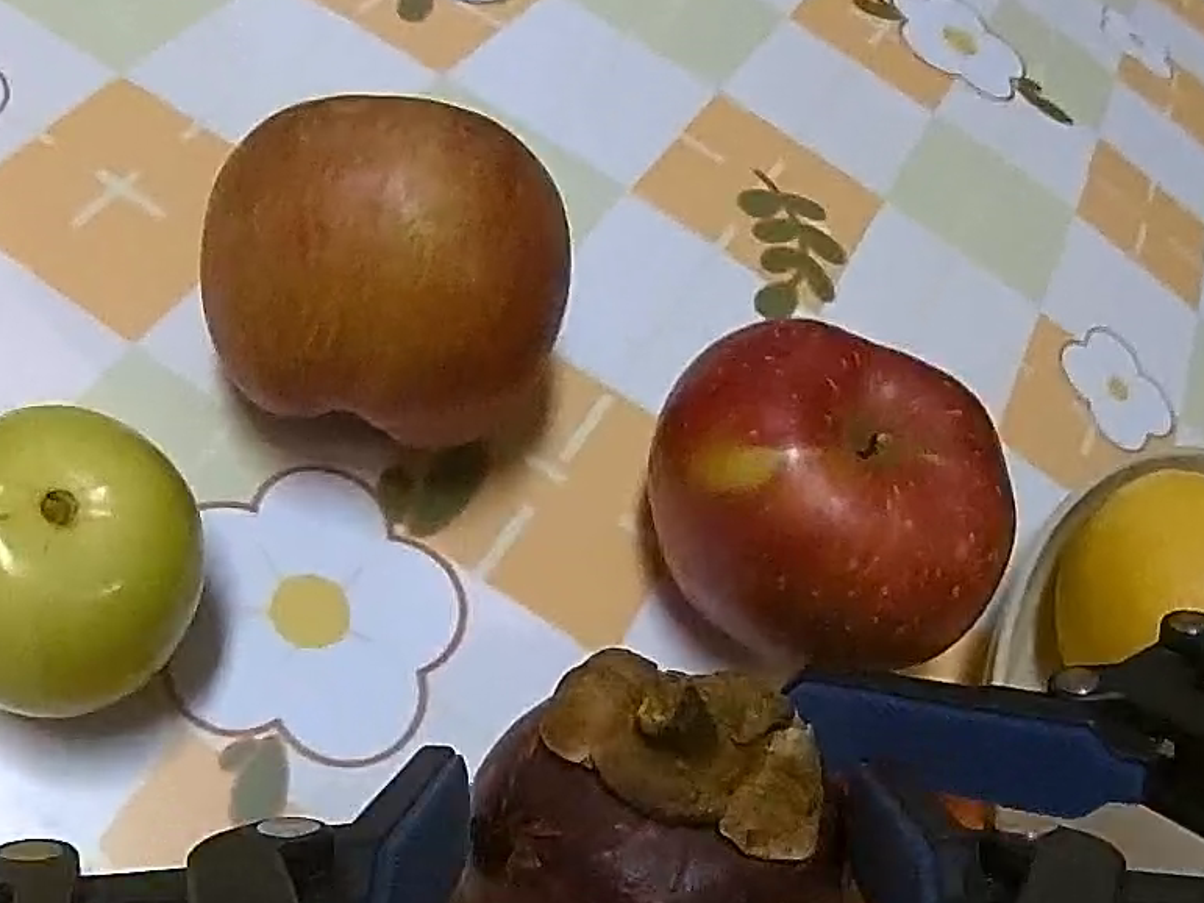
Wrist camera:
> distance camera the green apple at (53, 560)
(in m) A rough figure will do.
0.14m.
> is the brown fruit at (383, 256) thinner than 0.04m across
Nope.
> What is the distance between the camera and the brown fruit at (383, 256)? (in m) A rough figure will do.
0.17m.
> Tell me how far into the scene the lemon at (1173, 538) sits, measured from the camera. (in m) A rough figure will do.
0.22m.
